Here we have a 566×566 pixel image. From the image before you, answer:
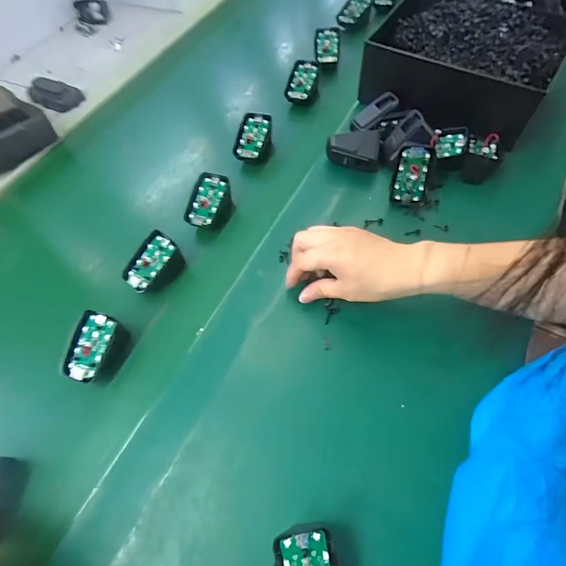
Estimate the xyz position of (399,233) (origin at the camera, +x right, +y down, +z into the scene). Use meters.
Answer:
(0.138, -0.058, 0.433)

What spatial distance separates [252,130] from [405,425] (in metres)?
0.416

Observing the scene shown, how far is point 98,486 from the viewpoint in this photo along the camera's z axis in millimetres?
328

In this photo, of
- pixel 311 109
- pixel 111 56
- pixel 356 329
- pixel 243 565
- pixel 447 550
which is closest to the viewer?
pixel 447 550

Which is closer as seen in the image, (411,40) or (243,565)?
(243,565)

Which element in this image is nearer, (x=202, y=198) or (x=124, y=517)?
(x=124, y=517)

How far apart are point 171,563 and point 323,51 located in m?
0.711

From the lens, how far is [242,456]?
0.324 m

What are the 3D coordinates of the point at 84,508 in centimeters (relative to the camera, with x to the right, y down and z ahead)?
(-17.4, 19.8, 31.9)

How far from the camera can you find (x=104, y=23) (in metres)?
0.778

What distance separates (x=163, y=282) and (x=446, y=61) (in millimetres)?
458

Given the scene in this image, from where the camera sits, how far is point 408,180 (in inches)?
17.03

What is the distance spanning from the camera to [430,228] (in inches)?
17.09

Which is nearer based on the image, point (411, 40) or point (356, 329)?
point (356, 329)

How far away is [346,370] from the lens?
354 mm

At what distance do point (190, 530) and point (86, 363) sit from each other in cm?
18.4

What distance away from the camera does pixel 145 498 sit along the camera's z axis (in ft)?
1.019

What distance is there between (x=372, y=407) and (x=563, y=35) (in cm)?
54.3

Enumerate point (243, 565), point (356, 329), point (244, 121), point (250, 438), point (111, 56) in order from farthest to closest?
point (111, 56), point (244, 121), point (356, 329), point (250, 438), point (243, 565)

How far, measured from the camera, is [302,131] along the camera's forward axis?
1.875 feet

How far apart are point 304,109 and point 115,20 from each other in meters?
0.531

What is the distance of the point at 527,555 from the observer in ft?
0.553

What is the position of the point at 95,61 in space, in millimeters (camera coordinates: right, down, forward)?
(-359, -426, 699)
